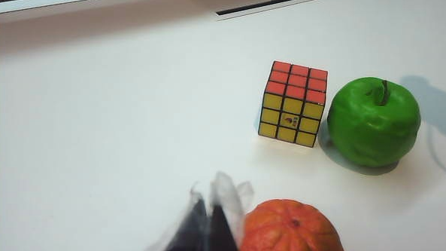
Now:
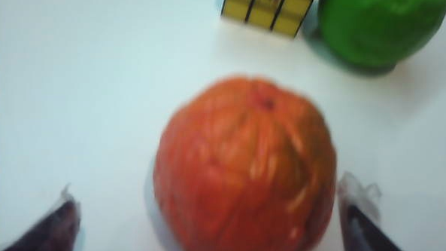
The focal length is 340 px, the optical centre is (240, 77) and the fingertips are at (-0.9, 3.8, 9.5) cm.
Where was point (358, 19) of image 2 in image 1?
[352, 135]
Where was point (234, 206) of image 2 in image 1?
out of view
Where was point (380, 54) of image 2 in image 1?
[376, 158]
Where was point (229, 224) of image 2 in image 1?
out of view
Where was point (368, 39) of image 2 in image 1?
[362, 148]
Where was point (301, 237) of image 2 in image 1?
out of view
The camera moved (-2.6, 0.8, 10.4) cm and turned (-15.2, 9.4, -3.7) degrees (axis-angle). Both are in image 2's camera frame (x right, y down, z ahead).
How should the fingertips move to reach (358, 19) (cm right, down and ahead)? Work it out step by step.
In image 1: (352, 135)
Lens distortion: small
Corrected for the turn = (352, 135) rotated by (15.2, -9.4, 3.7) degrees = (291, 49)
Shift in x = 291 - 358 = -67 px
Pixels from centre = 291 - 240 = 51 px
Depth = (focal length · move right - pixels from centre · move ahead) / shift = (340 · (-2.6) - 51 · 10.4) / (-67) = (-884 - 530.4) / (-67) = -1414.4 / (-67) = 21.1 cm
Right of the camera = (x - centre x) · depth / focal length = (358 - 240) · 21.1 / 340 = 7.3 cm
Down from the camera = (y - centre y) · depth / focal length = (19 - 77) · 21.1 / 340 = -3.6 cm
Offset = (right, down, depth) - fingertips = (7.3, -3.6, 21.1) - (-0.9, 3.8, 9.5) = (8.2, -7.4, 11.6) cm
If I closed now, would that point be between the fingertips? no
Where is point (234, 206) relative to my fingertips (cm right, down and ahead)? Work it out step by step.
In image 1: out of view, so can't triangulate
Estimated depth ≈ 10.3 cm
Right of the camera = (x - centre x) · depth / focal length = (234 - 240) · 10.3 / 340 = -0.2 cm
Down from the camera = (y - centre y) · depth / focal length = (206 - 77) · 10.3 / 340 = 3.9 cm
Offset = (right, down, depth) - fingertips = (-0.2, 3.9, 10.3) - (-0.9, 3.8, 9.5) = (0.7, 0.1, 0.8) cm
If I closed now, would that point be between the fingertips? maybe
